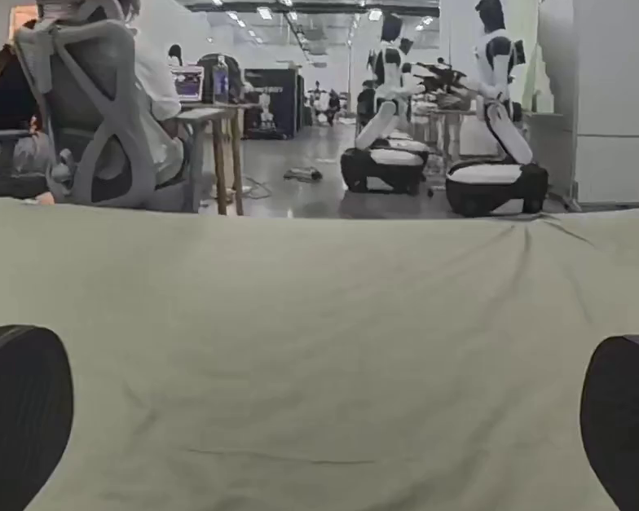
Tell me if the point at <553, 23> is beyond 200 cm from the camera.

yes

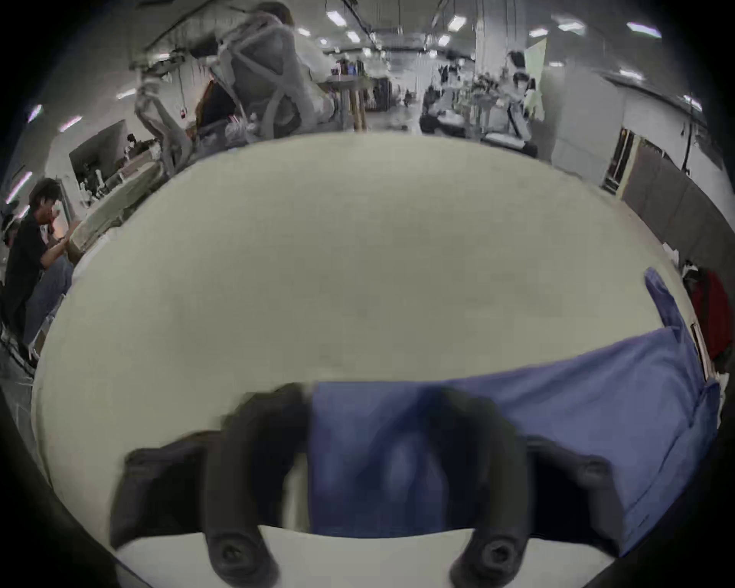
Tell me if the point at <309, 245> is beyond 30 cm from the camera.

no

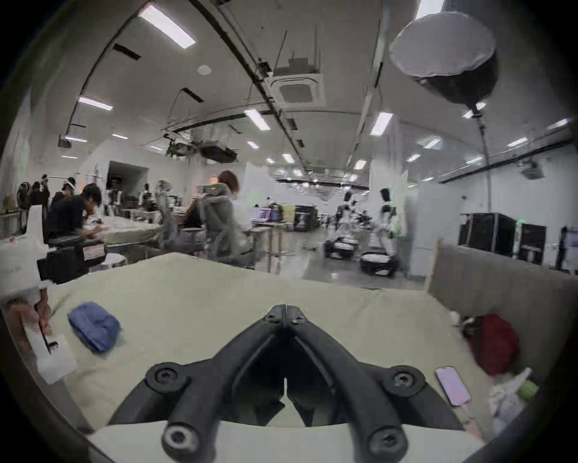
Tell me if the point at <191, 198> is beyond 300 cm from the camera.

yes

